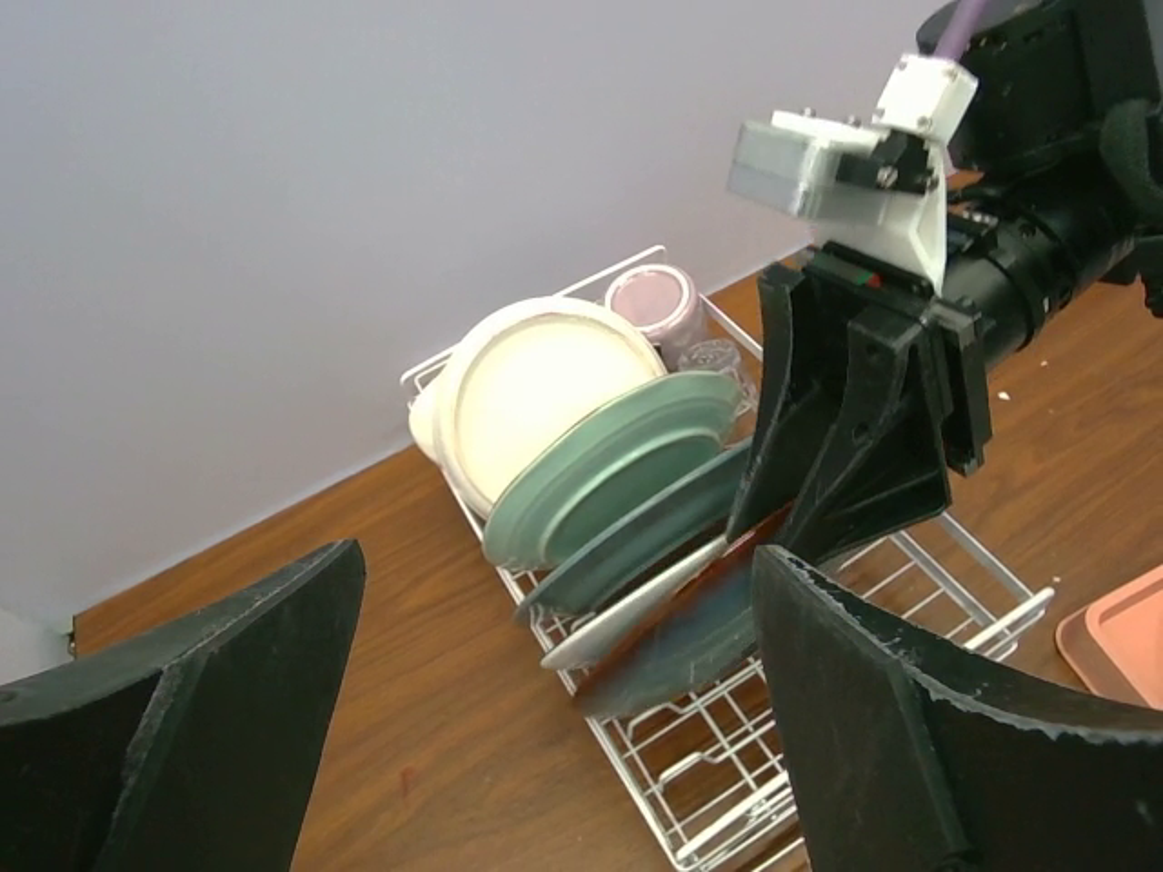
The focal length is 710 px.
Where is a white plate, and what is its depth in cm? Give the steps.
Position in the image: (542, 362)
Opposite edges: (436, 456), (615, 313)
Apparent size = sqrt((615 - 436)^2 + (456 - 313)^2) = 229 px
Actual size ≈ 17.0 cm
Distance = focal length * actual size / apparent size = 710 * 17.0 / 229 = 52.7 cm
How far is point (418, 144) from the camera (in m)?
0.519
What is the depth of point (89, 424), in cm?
54.2
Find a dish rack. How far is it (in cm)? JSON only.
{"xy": [696, 762], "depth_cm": 49.0}
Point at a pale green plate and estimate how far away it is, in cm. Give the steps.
Position in the image: (664, 427)
Opposite edges: (485, 552), (730, 379)
Apparent size = sqrt((730 - 485)^2 + (552 - 379)^2) = 300 px
Actual size ≈ 18.3 cm
Distance = focal length * actual size / apparent size = 710 * 18.3 / 300 = 43.3 cm
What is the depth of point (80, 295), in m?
0.479
